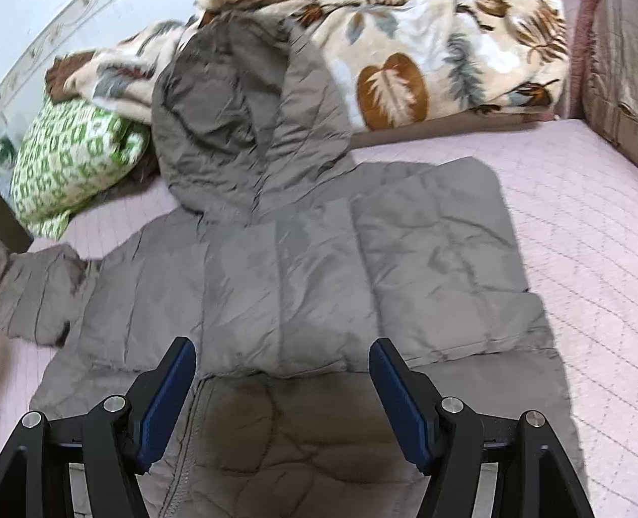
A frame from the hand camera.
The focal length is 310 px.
> Between point (468, 202) and the leaf blanket seen at (438, 49), which is nearer the lens?
Options: point (468, 202) | the leaf blanket seen at (438, 49)
point (468, 202)
> Guess how far point (534, 168) is from the lens.
Options: 97 cm | 57 cm | 33 cm
33 cm
> camera distance: point (96, 105) less than point (106, 271)?
Options: Yes | No
No
> Please tell me the depth of point (174, 9) as seen from the camera.
Options: 52 cm | 88 cm
52 cm
> From the camera, how far is point (330, 451)?
Options: 3 cm | 7 cm | 34 cm | 16 cm
16 cm
